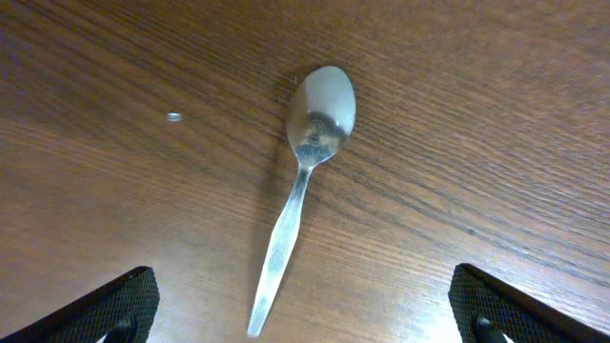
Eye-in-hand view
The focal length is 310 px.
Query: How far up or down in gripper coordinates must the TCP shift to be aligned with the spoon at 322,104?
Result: up 1.6 in
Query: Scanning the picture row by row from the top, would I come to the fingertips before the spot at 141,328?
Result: yes
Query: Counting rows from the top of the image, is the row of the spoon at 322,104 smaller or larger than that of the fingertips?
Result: smaller
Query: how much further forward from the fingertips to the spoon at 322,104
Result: 2.3 in
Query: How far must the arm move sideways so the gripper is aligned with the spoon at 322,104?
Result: right 0.3 in
